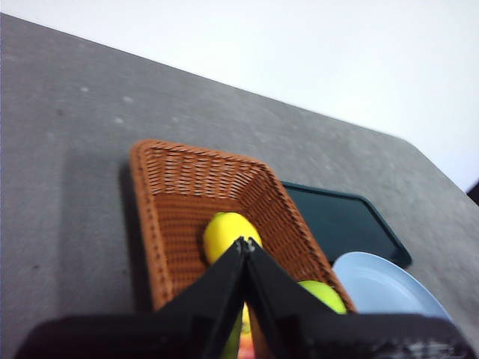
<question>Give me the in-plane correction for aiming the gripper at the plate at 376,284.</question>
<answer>Right by 185 millimeters, down by 234 millimeters.</answer>
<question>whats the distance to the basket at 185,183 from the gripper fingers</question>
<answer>304 millimeters.</answer>
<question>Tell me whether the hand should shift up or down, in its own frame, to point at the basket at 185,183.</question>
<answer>Down.</answer>
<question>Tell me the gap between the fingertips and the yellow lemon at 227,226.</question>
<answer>209 millimeters.</answer>
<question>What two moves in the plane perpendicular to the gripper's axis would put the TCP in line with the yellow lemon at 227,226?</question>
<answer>Left by 18 millimeters, down by 91 millimeters.</answer>
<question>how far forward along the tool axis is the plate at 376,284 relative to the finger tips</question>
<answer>283 millimeters.</answer>
